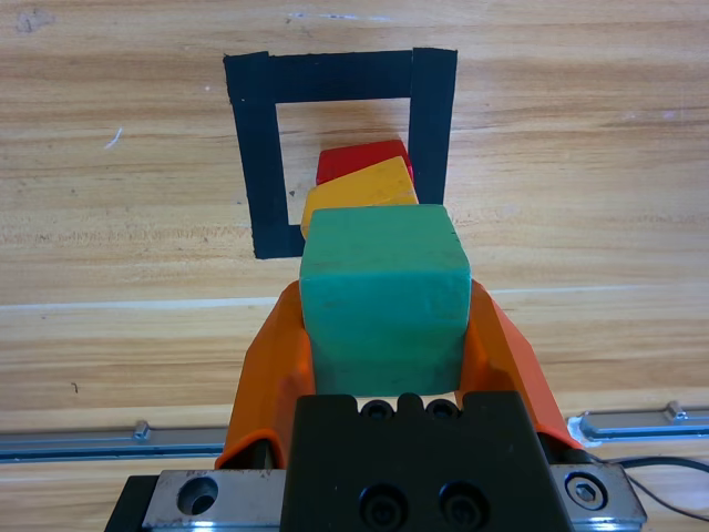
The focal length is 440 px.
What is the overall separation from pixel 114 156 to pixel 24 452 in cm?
23.8

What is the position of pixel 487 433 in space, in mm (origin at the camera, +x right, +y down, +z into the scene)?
(22, 27, 72)

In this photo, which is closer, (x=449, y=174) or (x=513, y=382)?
(x=513, y=382)

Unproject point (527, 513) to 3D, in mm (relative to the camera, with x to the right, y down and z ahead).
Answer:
(24, 34, 60)

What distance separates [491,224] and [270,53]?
0.14 m

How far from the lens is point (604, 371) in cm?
29.9

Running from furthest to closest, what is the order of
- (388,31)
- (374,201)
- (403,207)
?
(388,31) → (374,201) → (403,207)

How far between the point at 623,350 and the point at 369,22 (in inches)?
10.16

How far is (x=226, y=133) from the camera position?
20.7 centimetres

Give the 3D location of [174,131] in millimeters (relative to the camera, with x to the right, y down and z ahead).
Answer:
(-85, -65, 206)

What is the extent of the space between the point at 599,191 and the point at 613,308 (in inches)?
3.32

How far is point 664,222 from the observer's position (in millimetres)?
238

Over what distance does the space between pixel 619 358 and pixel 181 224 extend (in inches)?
11.47

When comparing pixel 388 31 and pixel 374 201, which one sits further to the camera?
pixel 388 31

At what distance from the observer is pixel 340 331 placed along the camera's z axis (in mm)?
109

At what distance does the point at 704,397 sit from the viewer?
12.44 inches

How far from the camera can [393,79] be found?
0.20 metres

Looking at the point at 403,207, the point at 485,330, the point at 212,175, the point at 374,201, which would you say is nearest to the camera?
the point at 485,330

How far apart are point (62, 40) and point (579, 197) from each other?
255mm

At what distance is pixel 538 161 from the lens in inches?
8.57

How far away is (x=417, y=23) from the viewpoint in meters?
0.18

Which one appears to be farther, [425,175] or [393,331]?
[425,175]

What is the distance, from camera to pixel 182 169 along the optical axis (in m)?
0.21
